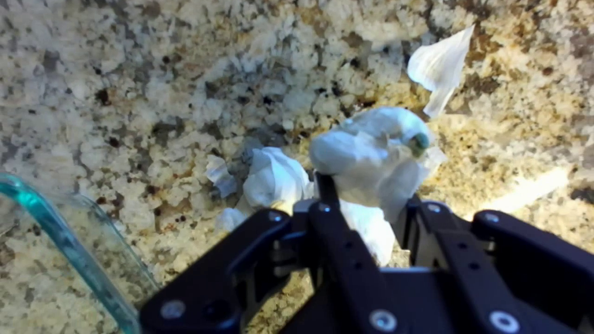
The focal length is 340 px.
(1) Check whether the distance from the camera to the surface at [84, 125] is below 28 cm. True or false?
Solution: True.
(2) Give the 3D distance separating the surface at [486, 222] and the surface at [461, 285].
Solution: 4.6 cm.
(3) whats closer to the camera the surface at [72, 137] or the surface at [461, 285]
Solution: The surface at [461, 285].
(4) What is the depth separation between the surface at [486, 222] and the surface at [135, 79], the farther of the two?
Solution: 9.2 cm.
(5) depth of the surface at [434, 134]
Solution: 21.7 cm.
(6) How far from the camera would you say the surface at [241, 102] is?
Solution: 21.3 cm.
